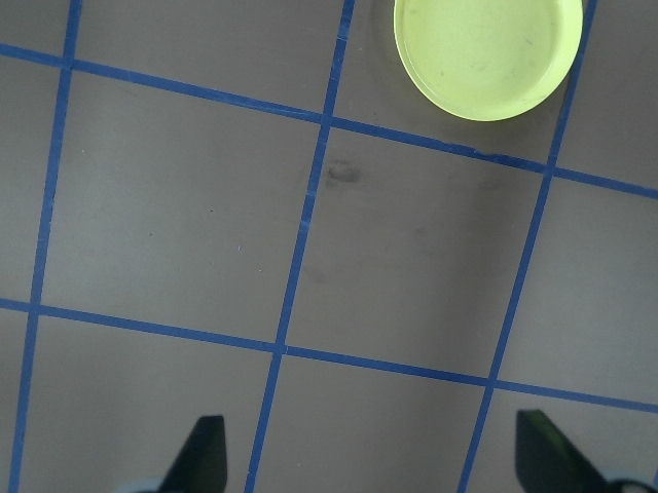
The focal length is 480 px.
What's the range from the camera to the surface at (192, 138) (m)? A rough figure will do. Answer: 0.46 metres
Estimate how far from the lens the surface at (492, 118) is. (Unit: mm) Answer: 460 millimetres
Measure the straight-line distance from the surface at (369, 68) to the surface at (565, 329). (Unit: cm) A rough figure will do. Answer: 35 centimetres
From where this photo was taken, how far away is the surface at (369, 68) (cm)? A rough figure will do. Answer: 46 centimetres
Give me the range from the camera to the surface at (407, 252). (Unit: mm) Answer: 494 millimetres
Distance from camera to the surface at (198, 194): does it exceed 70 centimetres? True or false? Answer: False
